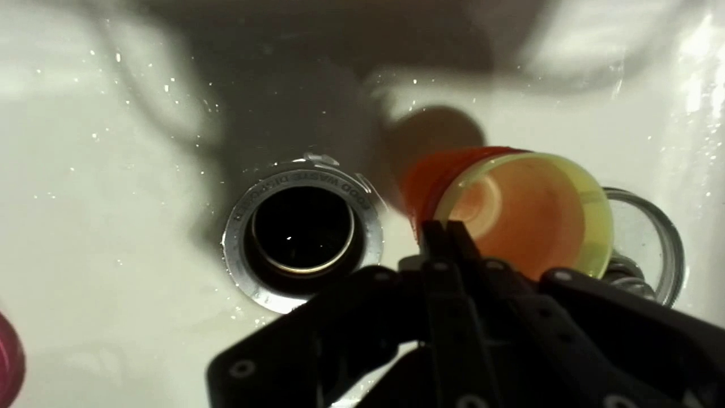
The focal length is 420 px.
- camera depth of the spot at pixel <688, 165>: 315 millimeters
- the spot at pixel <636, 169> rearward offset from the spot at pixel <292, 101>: 47 millimeters
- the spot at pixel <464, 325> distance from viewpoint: 92 millimeters
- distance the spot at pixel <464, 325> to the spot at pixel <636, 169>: 293 millimeters
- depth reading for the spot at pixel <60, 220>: 260 millimeters
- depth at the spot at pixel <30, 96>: 238 millimeters
